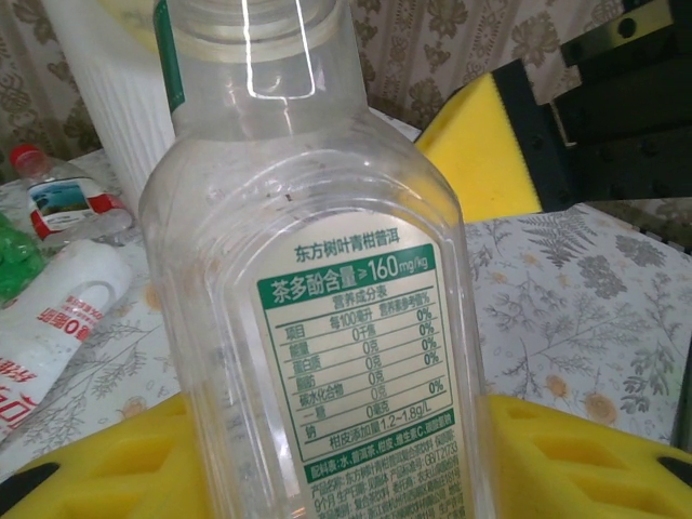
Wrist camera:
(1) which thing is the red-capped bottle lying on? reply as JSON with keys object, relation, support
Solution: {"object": "red-capped bottle", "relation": "on", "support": "table"}
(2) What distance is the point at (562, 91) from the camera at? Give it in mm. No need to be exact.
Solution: Depth: 599 millimetres.
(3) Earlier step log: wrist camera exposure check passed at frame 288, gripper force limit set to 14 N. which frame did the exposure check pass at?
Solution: frame 288
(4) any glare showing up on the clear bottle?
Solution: Yes, there's a bright reflection near the top of the bottle.
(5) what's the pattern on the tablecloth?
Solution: It has a printed plant pattern of grey leaves and sprigs with some orange-brown flowers.
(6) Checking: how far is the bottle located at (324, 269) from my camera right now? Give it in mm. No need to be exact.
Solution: Roughly 63 millimetres.
